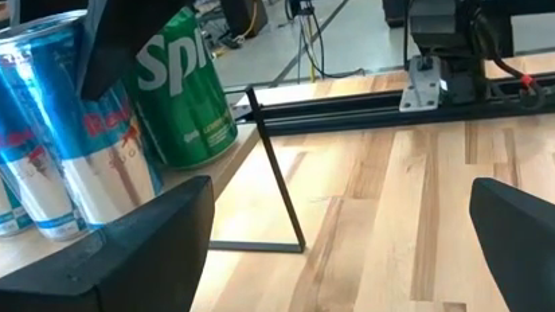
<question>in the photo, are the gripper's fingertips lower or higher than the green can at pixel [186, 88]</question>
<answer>lower</answer>
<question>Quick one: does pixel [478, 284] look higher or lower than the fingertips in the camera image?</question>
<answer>lower</answer>
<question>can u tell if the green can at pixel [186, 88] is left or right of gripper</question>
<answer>left</answer>
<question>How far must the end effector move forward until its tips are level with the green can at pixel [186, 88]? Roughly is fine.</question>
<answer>~8 in</answer>
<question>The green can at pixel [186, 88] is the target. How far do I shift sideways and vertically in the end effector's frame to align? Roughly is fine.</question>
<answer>4 in left; 1 in down</answer>
